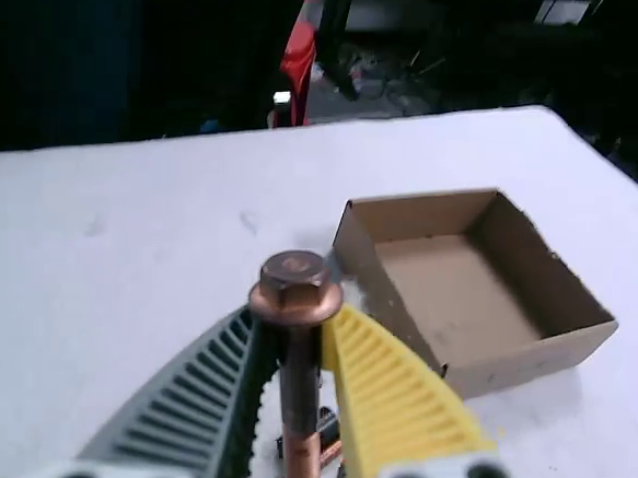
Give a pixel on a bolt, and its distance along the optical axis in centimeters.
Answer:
(298, 384), 12.3 centimeters

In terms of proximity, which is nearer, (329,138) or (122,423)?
(122,423)

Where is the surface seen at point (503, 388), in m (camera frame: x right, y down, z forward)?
(0.125, 0.101, 0.336)

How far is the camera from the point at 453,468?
0.08 m

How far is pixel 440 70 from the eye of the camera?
213.7 cm

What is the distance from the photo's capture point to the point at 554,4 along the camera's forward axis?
1773mm

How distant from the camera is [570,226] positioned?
494 millimetres

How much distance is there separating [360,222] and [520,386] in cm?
15.7

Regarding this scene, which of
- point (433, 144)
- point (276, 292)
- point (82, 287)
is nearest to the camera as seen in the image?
point (276, 292)

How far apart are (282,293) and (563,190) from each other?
0.52 meters

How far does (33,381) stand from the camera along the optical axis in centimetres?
27.6

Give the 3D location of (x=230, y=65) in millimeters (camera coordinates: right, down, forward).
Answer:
(-118, -232, 657)

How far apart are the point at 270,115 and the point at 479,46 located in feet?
4.45

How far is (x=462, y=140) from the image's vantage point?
577 mm

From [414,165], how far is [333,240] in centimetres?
16.1

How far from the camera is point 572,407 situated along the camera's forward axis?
337 millimetres

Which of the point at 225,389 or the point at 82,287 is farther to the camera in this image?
the point at 82,287

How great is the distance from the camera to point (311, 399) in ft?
0.41
